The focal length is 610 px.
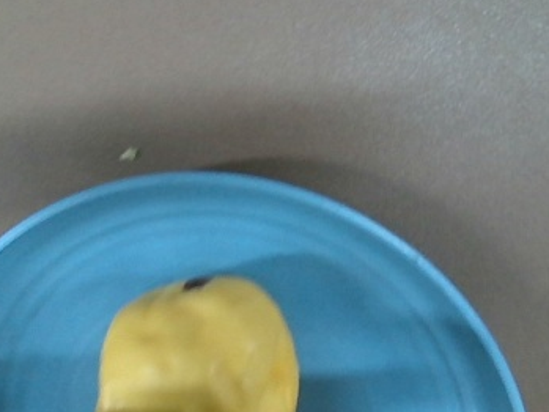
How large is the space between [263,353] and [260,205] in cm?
4.5

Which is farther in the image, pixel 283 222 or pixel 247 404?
pixel 283 222

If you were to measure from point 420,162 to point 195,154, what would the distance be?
7.0 centimetres

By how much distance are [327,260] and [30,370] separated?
109mm

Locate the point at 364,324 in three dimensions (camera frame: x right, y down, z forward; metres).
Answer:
(0.028, 0.038, 0.194)

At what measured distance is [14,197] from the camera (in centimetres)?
20.1

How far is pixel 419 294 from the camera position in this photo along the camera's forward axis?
0.610ft

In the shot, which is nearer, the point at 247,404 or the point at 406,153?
the point at 247,404

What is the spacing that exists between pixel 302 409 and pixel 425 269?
65 mm

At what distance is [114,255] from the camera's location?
193 mm

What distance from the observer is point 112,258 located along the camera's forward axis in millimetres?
193

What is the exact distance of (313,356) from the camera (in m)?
0.20

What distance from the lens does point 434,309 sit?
18.5 cm

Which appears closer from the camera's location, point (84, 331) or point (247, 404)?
point (247, 404)

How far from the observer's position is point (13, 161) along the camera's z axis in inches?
7.85

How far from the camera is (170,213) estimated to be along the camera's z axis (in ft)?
0.62

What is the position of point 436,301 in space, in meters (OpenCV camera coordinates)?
(0.048, 0.029, 0.183)

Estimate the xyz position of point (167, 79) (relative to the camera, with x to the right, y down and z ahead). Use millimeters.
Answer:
(-34, -40, 192)

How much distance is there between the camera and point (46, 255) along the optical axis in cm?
18.9

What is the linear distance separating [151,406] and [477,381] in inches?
3.88

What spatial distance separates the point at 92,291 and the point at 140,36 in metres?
0.08
